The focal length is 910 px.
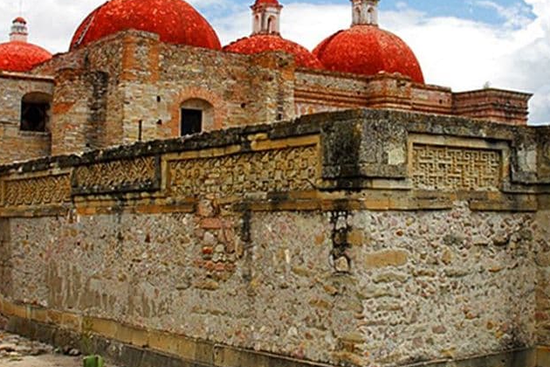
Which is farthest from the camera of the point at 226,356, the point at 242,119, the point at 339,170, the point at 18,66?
the point at 18,66

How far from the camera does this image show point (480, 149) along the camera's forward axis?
9304mm

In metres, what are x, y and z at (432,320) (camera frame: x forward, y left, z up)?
(8.80, -1.54, -1.34)

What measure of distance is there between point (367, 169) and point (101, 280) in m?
5.87

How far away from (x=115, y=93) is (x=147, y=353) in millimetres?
13480

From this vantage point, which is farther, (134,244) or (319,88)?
(319,88)

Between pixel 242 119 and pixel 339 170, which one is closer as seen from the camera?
pixel 339 170

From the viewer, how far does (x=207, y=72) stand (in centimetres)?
2507

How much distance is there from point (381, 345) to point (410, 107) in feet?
71.5

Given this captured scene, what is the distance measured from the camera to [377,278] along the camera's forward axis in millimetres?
8361

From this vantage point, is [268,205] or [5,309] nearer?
[268,205]

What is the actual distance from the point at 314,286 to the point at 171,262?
2865 mm

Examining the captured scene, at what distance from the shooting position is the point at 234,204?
32.8 feet

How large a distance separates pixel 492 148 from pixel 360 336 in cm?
262

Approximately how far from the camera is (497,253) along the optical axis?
9.45m

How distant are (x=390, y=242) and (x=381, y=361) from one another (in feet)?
3.61

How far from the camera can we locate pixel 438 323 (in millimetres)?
8855

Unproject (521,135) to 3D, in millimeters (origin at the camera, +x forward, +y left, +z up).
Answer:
(9610, -2664, 524)

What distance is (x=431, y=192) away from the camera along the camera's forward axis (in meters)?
8.81

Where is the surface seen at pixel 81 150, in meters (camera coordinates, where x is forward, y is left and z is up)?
(24.77, 5.10, 0.87)

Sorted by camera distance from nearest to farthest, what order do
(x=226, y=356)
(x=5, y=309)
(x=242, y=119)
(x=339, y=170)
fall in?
(x=339, y=170) → (x=226, y=356) → (x=5, y=309) → (x=242, y=119)

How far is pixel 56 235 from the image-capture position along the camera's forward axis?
14.4 meters

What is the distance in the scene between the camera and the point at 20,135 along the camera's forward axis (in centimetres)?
2566
